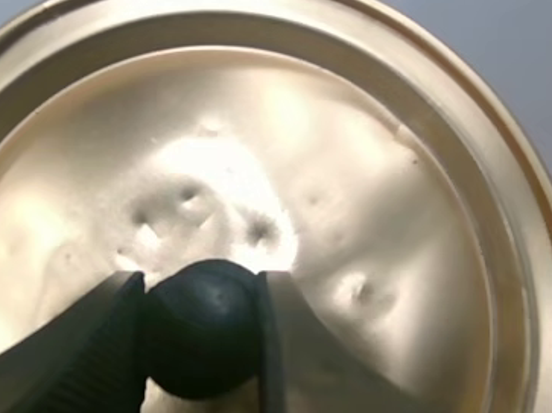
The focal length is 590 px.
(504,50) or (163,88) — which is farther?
(504,50)

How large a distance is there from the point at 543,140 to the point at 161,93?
51.1cm

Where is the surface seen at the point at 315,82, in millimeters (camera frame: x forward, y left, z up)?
(150, -10, 32)

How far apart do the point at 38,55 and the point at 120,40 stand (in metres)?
0.020

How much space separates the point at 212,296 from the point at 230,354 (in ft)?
0.038

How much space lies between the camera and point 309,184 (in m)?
0.148

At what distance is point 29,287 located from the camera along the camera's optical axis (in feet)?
0.478

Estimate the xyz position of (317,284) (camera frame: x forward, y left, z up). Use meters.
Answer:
(0.146, -0.010, -0.019)

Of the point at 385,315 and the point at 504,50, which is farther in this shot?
the point at 504,50

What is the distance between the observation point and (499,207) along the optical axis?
14.0 cm

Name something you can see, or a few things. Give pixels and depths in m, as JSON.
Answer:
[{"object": "lid", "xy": [376, 164], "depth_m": 0.148}]

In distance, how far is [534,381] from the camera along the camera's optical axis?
13.5cm

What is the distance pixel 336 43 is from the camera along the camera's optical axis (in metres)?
0.144

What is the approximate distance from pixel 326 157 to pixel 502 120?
43 millimetres

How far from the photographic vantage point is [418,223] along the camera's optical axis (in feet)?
0.482

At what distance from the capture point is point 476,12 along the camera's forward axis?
1.488 ft

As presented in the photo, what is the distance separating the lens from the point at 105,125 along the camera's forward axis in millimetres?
149
